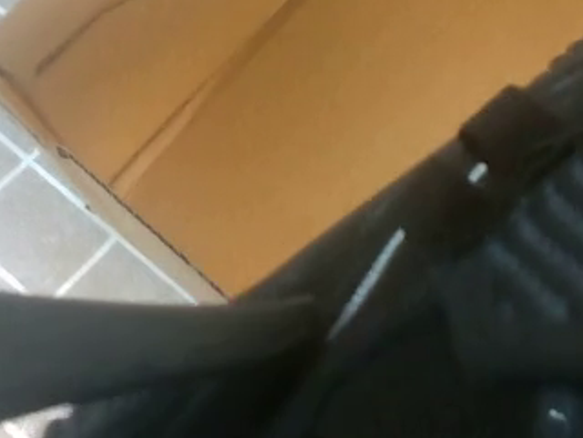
What is the depth value of the spot at pixel (368, 62)? Spell it out. -> Forty-three centimetres
How distant is the spot at pixel (221, 132) from the spot at pixel (328, 17)? Spell it out. -> Six centimetres
distance from camera to the spot at pixel (276, 239)? Spell it out. -> Forty-one centimetres
